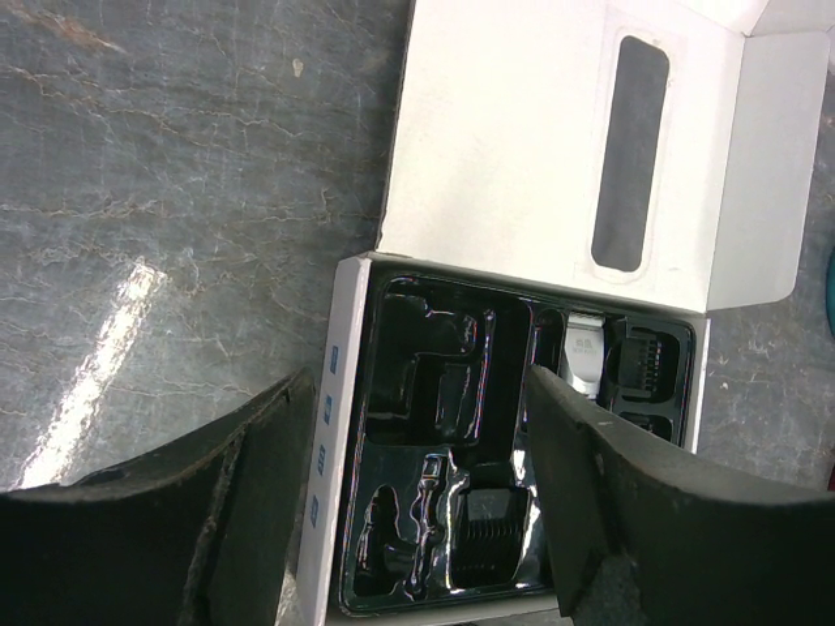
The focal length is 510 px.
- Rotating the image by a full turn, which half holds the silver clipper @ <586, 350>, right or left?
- Right.
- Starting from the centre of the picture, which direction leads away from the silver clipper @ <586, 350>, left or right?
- Left.
